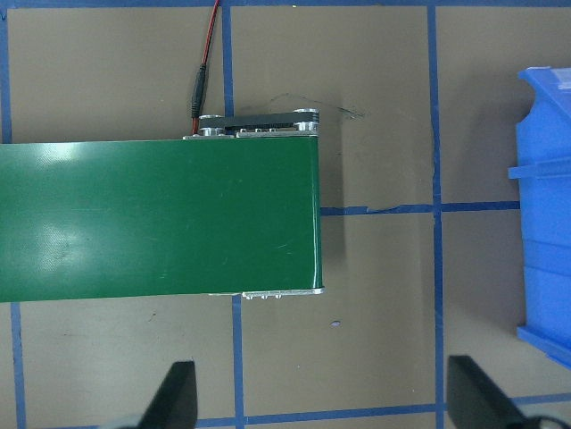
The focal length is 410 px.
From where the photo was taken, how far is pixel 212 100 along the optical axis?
1.505ft

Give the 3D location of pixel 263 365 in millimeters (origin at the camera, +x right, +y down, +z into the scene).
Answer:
(-31, 177, 474)

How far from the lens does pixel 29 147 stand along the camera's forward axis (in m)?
0.384

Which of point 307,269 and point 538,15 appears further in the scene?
point 538,15

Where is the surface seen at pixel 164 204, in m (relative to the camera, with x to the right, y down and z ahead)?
(-0.121, -0.007, 0.394)

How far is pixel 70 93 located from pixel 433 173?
1.362 feet

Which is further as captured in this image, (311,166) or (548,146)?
(548,146)

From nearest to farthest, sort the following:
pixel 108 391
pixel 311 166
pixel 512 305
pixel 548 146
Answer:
pixel 311 166
pixel 548 146
pixel 108 391
pixel 512 305

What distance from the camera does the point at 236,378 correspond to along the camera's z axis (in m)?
0.472

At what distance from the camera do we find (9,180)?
383mm

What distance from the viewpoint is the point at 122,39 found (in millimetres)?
450

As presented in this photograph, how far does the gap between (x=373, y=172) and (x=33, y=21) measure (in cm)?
40.8

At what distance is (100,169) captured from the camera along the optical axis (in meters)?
0.389

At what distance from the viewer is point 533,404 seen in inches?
19.65

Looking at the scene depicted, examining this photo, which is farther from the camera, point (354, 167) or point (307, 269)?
point (354, 167)

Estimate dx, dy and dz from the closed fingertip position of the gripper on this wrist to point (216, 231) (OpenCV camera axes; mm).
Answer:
(-83, -42, 238)

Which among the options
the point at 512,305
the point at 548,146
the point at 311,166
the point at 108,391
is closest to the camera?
the point at 311,166

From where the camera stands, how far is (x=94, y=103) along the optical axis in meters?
0.450

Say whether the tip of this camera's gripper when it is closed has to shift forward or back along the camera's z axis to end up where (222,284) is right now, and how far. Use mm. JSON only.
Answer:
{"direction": "forward", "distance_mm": 238}

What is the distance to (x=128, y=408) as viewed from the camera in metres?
0.465

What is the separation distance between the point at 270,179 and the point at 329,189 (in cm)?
9.6

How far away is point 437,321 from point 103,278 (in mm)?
369

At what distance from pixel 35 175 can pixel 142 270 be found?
0.133 metres

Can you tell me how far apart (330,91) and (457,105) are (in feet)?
0.490

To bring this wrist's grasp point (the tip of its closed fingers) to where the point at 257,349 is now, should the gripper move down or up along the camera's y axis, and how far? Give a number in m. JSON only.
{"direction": "down", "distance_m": 0.097}

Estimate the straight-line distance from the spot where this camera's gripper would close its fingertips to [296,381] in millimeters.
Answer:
345

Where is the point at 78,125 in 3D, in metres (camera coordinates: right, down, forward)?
(-0.233, -0.094, 0.450)
